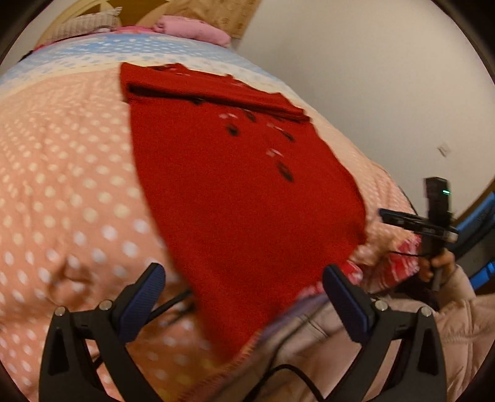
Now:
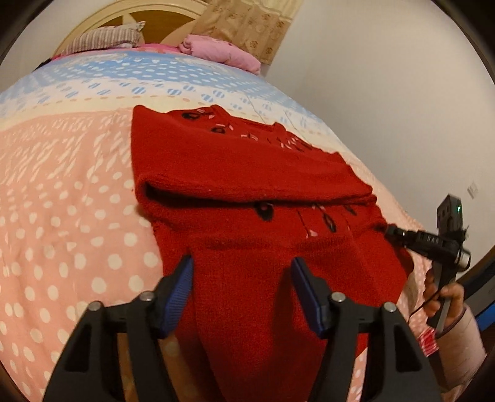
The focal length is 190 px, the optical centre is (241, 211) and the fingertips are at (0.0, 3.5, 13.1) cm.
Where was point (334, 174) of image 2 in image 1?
[268, 98]
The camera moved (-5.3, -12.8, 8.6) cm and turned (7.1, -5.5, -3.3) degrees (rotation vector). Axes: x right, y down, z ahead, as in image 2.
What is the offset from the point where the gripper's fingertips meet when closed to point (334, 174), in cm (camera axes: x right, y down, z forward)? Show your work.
In image 1: (268, 98)
Lens distortion: too large to triangulate
Depth by eye ≈ 27.6 cm
Right of the camera ≈ 15.0 cm
Down from the camera ≈ -6.0 cm
Offset = (right, down, depth) − fingertips = (15.0, -6.0, 27.6) − (0.0, 3.5, 13.1) = (15.0, -9.5, 14.5) cm
Between the fingers? no
